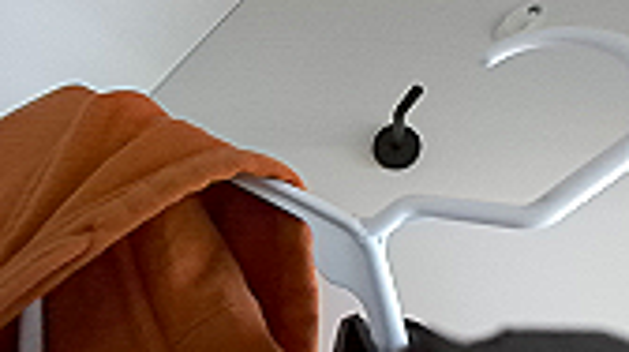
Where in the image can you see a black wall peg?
(398, 136)

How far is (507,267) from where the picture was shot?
27.6 cm

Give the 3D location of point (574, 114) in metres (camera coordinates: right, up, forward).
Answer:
(0.229, 0.062, 0.288)

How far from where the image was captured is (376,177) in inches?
11.94

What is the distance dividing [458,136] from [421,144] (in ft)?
0.11

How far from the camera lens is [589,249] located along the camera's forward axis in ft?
0.89

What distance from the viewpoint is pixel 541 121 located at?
29.0 cm

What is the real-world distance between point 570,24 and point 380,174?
0.22 m

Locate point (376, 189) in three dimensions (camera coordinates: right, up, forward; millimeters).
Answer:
(59, -3, 301)

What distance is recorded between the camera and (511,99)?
0.975ft

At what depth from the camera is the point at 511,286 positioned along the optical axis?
10.74 inches

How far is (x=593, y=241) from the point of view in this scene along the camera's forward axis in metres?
0.27

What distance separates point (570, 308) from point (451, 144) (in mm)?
161

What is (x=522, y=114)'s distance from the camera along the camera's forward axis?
0.29m

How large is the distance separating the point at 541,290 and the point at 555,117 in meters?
0.15
